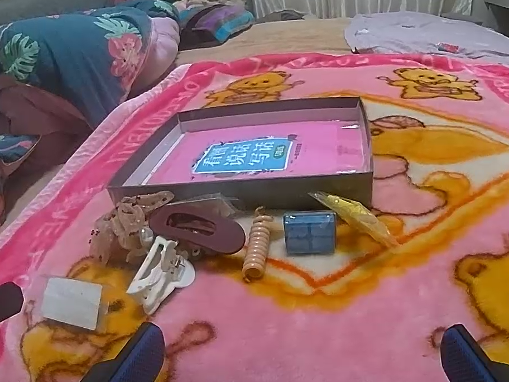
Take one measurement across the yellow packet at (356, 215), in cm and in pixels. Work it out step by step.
Physical span ≈ 7.2 cm
Opposite edges: (329, 194), (394, 246)
Span in the image = √((394 - 329)² + (246 - 194)²) = 83 px
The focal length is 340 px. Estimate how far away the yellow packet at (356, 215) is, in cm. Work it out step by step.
Distance from the camera = focal length · physical span / span in the image = 340 · 7.2 / 83 = 29.5 cm
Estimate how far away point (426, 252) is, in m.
0.281
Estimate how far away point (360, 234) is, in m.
0.305
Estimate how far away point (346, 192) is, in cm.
33.1
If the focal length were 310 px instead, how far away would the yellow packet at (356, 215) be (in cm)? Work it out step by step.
Distance from the camera = focal length · physical span / span in the image = 310 · 7.2 / 83 = 26.9 cm
